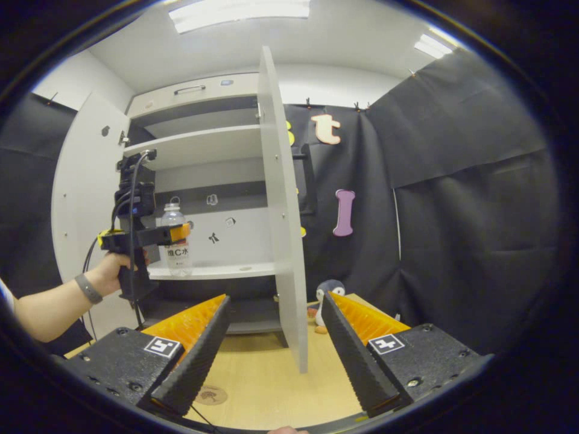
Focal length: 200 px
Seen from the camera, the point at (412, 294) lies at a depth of 95.1 cm.
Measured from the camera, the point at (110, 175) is 37.3 cm away.
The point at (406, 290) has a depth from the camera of 100.9 cm.
